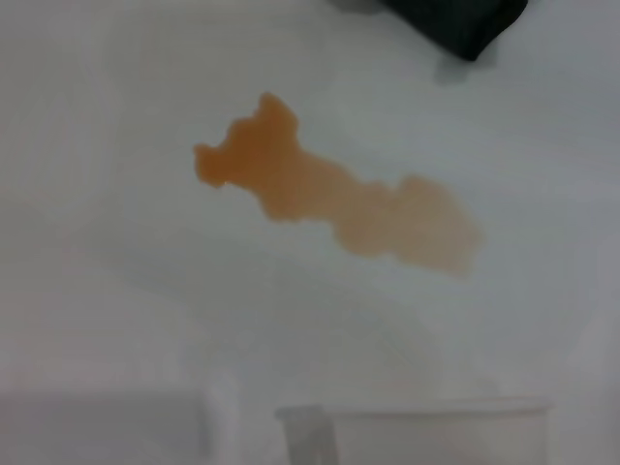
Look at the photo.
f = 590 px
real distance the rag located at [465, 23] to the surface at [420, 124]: 6.4 centimetres
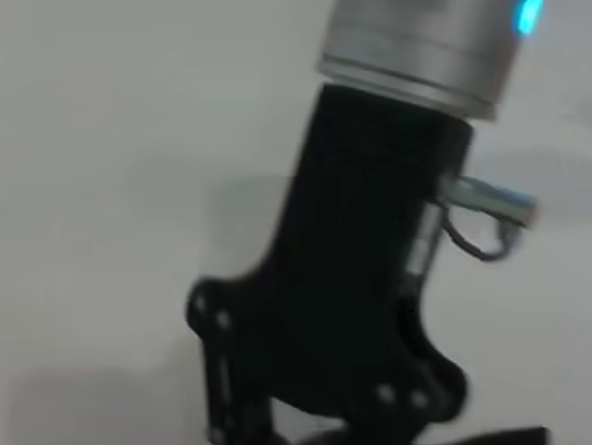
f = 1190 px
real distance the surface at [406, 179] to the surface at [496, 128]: 32.5 centimetres
